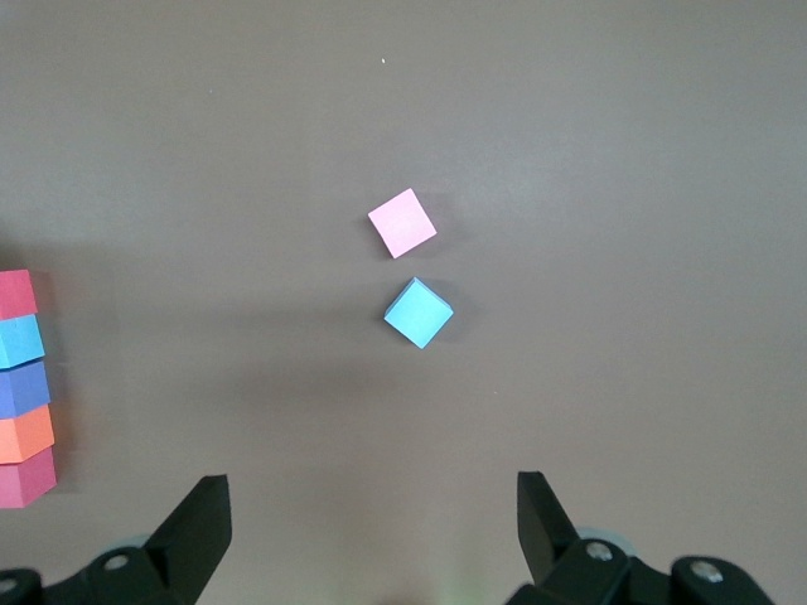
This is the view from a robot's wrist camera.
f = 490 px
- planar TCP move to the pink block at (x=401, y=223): Right: 9 millimeters, up: 106 millimeters.
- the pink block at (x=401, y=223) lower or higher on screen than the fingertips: Higher.
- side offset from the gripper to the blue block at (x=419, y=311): Right: 30 millimeters.
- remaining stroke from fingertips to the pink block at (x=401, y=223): 424 millimeters.
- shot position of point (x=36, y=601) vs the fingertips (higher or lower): Lower.
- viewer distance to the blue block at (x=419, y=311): 589 millimeters.
